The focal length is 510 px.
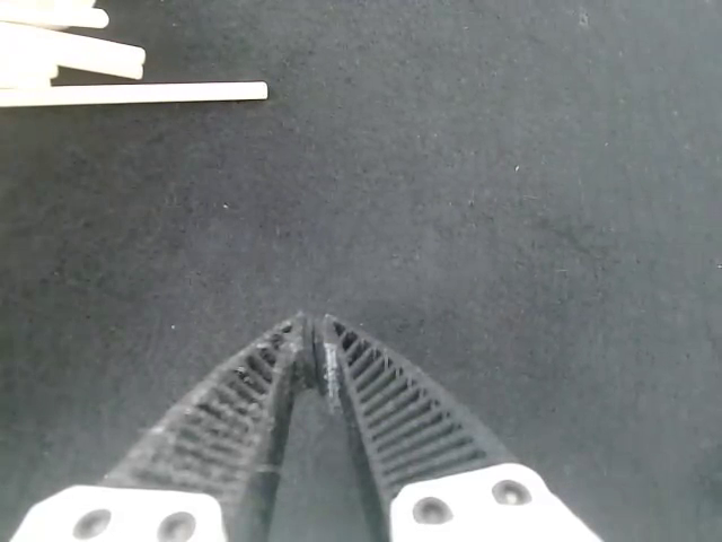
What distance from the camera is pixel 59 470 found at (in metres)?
0.143

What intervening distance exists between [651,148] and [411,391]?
0.184m

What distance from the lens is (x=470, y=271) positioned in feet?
0.617

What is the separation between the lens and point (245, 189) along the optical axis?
0.575 feet

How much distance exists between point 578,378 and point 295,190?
0.404 feet

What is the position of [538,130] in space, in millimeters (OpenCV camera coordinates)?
(75, -55, 211)

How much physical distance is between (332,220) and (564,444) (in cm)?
11.3

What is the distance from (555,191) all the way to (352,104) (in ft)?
0.288

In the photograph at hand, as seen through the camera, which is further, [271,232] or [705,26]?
[705,26]

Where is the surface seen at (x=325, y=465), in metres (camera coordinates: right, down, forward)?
(-0.009, 0.063, 0.160)

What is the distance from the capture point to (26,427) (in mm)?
143

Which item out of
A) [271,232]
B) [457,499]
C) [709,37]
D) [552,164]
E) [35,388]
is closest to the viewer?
[457,499]

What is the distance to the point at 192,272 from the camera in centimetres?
16.4

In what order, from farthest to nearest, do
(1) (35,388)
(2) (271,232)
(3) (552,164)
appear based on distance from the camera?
(3) (552,164), (2) (271,232), (1) (35,388)

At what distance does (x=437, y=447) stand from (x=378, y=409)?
0.048ft

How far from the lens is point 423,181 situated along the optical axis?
0.632ft

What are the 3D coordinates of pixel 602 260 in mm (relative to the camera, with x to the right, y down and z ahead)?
(98, -2, 203)

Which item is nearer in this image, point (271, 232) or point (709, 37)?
point (271, 232)

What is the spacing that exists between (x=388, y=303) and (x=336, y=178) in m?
0.048

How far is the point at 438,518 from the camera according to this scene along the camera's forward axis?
78 mm

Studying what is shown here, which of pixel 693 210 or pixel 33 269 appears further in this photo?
pixel 693 210

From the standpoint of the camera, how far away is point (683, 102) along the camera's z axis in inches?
9.22

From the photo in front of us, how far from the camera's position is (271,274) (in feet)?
0.559
